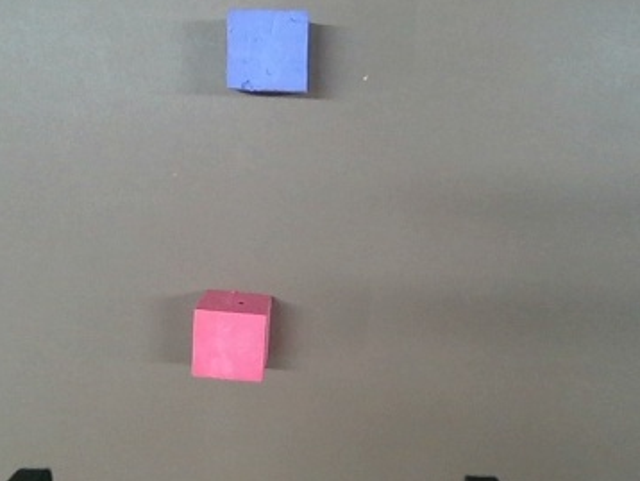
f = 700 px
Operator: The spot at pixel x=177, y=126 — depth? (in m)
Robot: 0.598 meters
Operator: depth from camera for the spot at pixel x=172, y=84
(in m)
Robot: 0.591 meters
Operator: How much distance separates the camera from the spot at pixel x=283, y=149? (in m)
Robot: 0.602 meters
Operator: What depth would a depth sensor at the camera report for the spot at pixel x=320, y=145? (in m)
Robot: 0.601 meters
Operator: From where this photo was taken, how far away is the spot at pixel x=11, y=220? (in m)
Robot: 0.612 meters
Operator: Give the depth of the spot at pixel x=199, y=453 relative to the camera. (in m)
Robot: 0.655 meters
